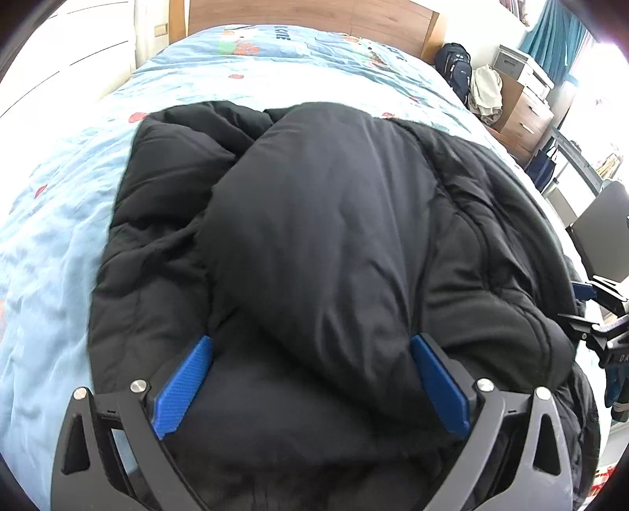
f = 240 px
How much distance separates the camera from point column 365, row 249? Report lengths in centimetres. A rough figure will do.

Roughly 10cm from the viewpoint.

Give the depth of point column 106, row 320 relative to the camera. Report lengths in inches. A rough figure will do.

Close to 4in.

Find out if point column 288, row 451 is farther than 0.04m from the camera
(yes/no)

yes

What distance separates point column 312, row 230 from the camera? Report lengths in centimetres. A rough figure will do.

Roughly 10cm from the viewpoint.

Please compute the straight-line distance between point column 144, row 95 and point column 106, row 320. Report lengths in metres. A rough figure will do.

It comes to 0.64m.

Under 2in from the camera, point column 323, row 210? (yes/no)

no

